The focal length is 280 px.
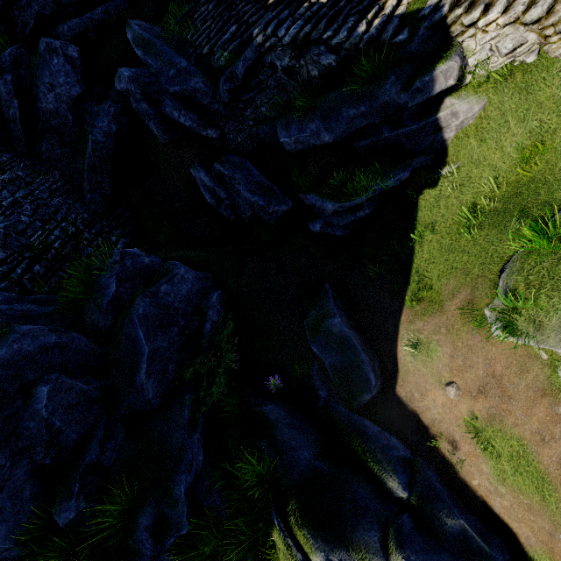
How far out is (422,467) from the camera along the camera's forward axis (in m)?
5.91

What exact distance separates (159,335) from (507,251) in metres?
7.95

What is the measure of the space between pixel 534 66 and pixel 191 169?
408 inches

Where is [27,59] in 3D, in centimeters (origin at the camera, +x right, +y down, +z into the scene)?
(-1055, -923, 1170)

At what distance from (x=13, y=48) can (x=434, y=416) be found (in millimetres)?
19560

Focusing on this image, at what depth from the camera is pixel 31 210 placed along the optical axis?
35.6ft

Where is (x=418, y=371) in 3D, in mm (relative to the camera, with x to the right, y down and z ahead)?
(3316, 2179, 6738)

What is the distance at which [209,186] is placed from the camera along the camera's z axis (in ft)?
36.1

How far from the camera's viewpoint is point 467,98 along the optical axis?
614 cm

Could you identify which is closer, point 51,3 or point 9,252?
point 9,252

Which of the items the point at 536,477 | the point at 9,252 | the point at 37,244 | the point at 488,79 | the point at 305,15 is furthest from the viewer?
the point at 37,244

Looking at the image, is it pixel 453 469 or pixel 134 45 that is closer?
pixel 453 469

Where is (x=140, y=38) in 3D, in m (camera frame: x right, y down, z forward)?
(-5.25, -9.11, 10.54)

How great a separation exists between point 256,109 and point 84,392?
9836 mm

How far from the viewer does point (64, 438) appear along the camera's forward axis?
582 centimetres

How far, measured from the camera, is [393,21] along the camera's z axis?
21.0ft

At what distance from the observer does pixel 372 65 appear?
6242 millimetres

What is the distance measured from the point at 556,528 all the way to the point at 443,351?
306 cm

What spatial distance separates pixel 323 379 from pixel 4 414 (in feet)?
22.5

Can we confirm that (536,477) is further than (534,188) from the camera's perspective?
No

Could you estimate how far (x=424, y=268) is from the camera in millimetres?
6910

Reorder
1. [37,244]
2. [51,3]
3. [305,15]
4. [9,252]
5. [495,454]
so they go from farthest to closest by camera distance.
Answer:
[51,3], [37,244], [9,252], [305,15], [495,454]

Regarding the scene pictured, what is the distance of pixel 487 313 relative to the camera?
5.16 metres
